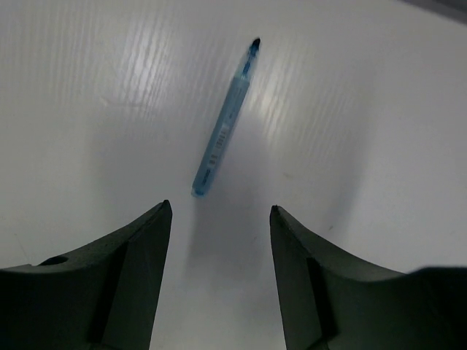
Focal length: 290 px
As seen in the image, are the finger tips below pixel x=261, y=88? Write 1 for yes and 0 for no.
1
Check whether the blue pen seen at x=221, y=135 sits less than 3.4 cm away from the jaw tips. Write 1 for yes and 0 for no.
0
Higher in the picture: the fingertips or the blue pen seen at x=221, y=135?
the blue pen seen at x=221, y=135
